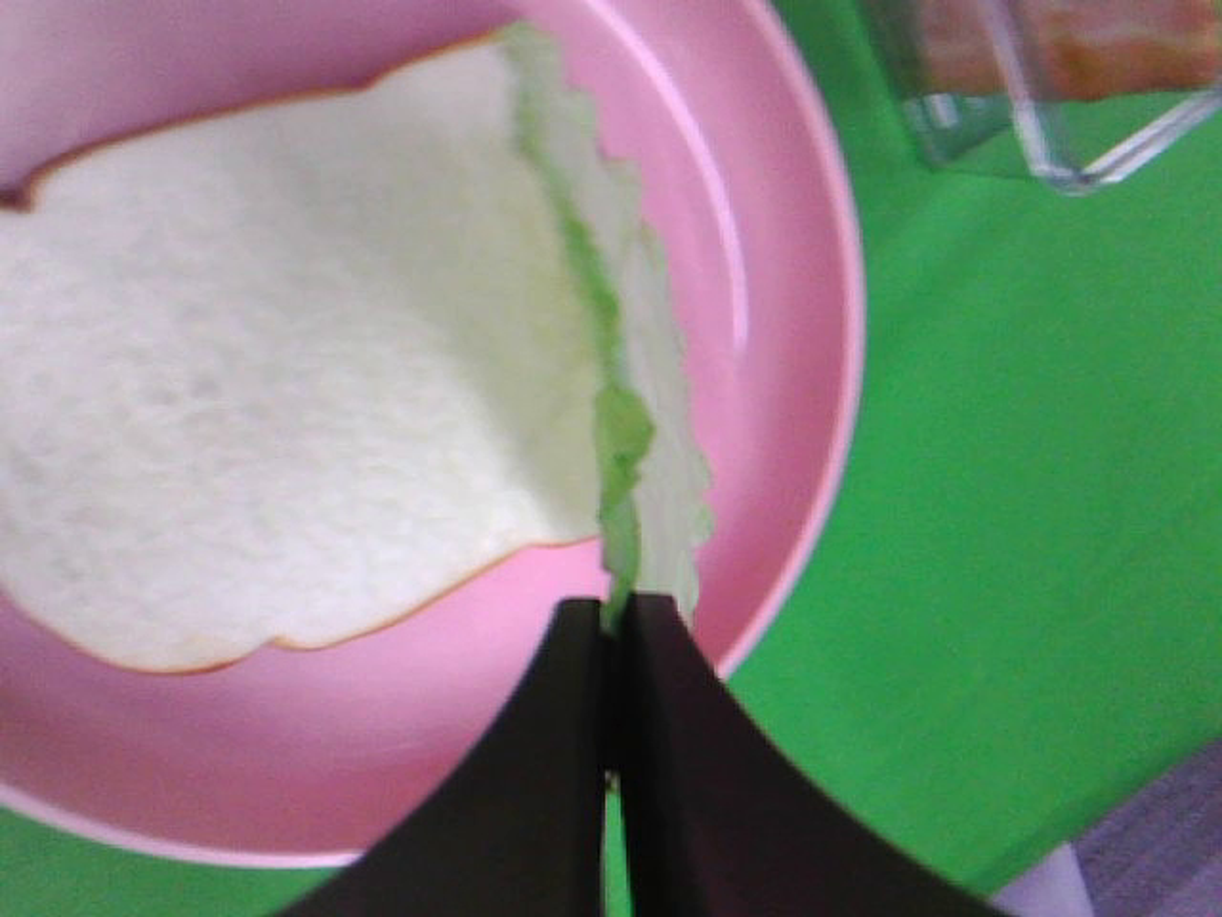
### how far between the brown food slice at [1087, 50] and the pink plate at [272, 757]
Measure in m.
0.210

